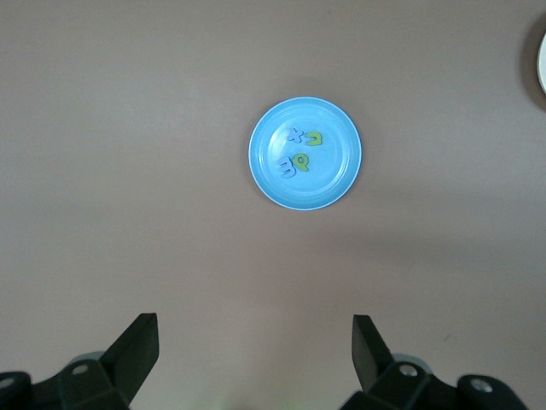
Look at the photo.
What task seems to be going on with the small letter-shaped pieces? Possibly placing or picking up letters
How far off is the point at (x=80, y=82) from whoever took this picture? approximately 61.0 cm
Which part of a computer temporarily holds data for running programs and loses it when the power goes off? RAM
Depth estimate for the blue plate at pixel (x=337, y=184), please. approximately 60.2 cm
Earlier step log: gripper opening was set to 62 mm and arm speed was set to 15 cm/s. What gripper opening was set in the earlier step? The gripper opening was set to 62 mm.
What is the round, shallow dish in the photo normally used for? Serving or holding food
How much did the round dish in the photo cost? Can't tell from the photo
